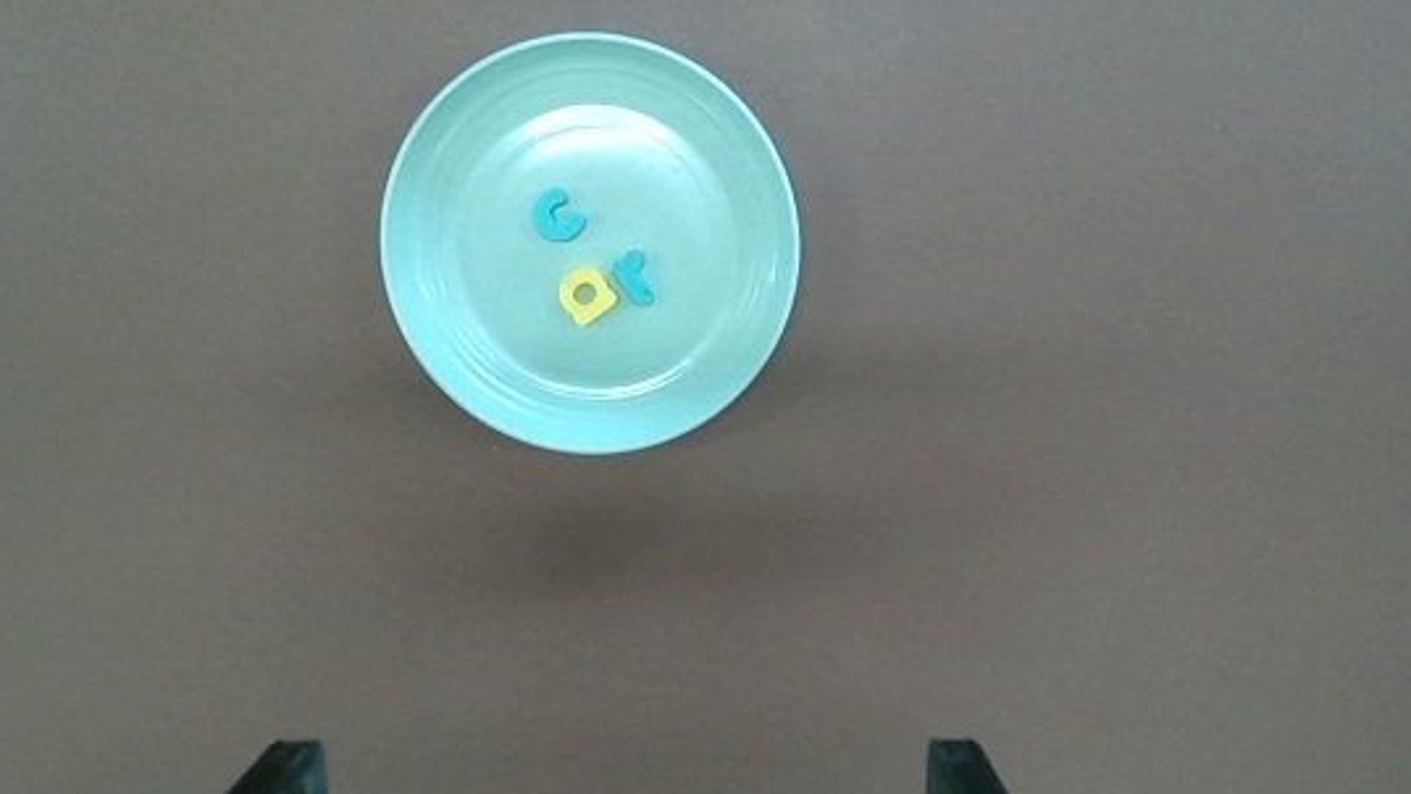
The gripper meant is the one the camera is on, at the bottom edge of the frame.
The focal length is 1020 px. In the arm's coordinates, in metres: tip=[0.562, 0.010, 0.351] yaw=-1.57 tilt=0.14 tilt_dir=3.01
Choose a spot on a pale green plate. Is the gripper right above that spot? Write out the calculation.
Pale green plate: at (713, 127)
Where the gripper would land: (686, 341)
Error right in the image ~ 0.015 m
Error up in the image ~ 0.102 m
Image right, in the arm's axes = (cos(yaw), sin(yaw)) = (cos(-1.57), sin(-1.57)) = (0.001, -1.000)
Image up, in the arm's axes = (-sin(yaw), cos(yaw)) = (1.000, 0.001)
Move = error right * image right + error up * image up = 0.015 * (0.001, -1.000) + 0.102 * (1.000, 0.001) = (0.102, -0.015) m
New position = tip + move = (0.562, 0.010) + (0.102, -0.015) = (0.664, -0.005) m
Distance to move = sqrt(0.102**2 + (-0.015)**2) = 0.103 m
Lined up (within 0.02 m)? 0.103 >= 0.02, so no
